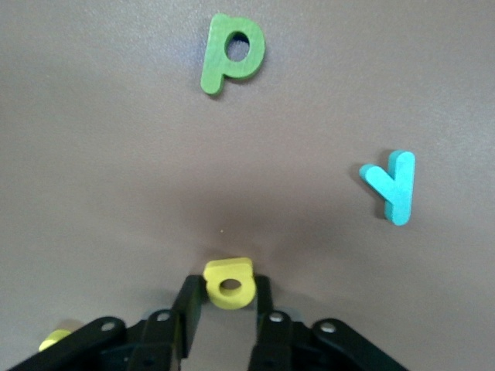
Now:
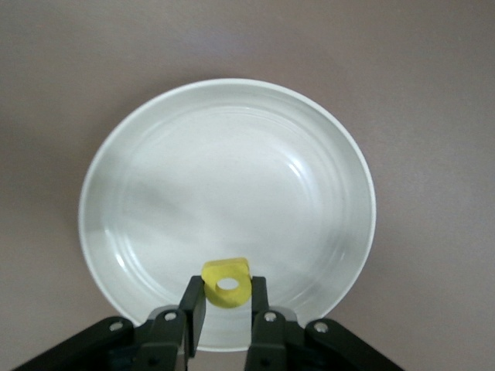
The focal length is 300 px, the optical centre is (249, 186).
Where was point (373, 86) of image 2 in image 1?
out of view
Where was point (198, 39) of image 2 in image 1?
out of view
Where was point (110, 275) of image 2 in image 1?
out of view
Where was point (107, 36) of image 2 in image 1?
out of view
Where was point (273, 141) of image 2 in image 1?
out of view
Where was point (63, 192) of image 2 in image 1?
out of view
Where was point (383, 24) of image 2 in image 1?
out of view
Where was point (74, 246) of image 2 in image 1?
out of view
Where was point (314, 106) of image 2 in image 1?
out of view
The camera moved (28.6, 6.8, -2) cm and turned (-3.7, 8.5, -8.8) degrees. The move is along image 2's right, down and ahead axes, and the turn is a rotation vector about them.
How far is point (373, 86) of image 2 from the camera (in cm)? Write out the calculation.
Same point in image 1: out of view, so can't triangulate
Depth ≈ 21.0 cm
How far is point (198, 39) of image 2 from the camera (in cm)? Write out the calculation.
Same point in image 1: out of view, so can't triangulate
Depth ≈ 19.0 cm
